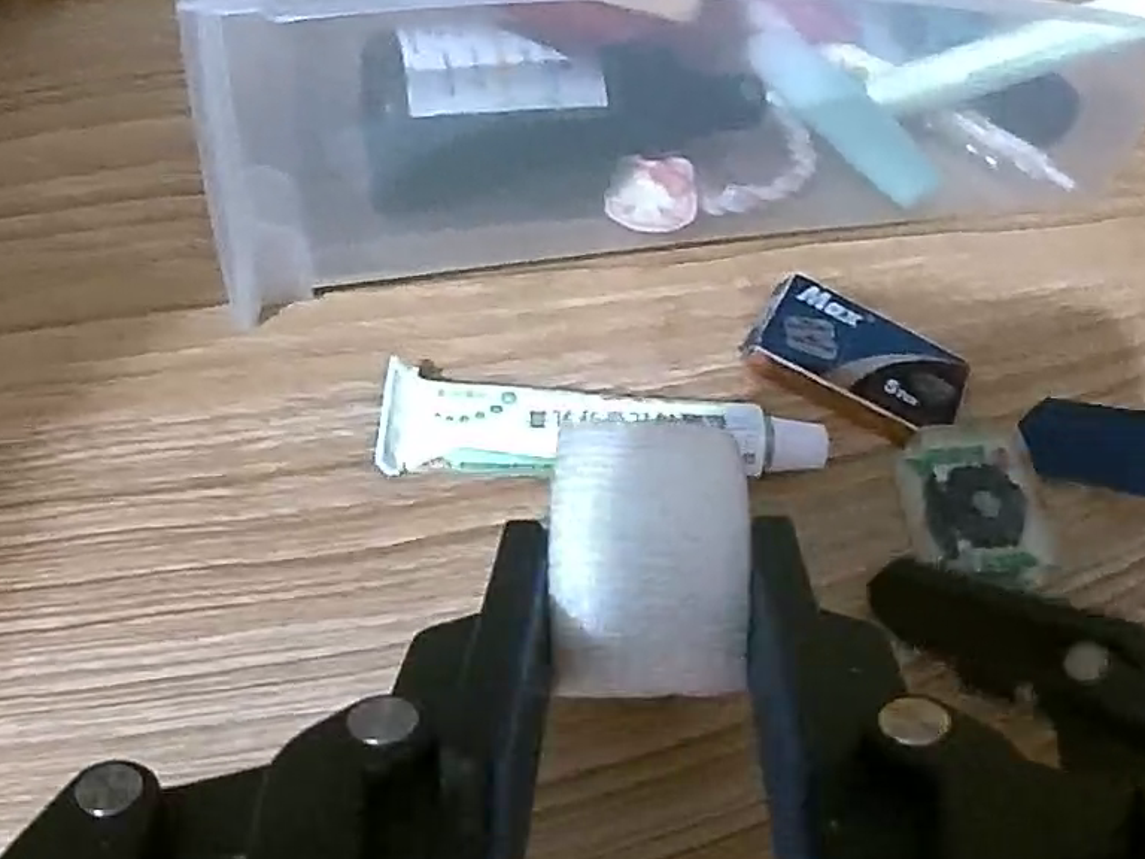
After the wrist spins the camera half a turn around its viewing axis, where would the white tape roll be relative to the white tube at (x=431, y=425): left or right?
Left
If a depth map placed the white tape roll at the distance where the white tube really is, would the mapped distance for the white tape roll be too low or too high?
Too high
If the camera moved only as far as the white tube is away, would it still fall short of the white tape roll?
No
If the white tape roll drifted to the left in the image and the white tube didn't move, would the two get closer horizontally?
Yes
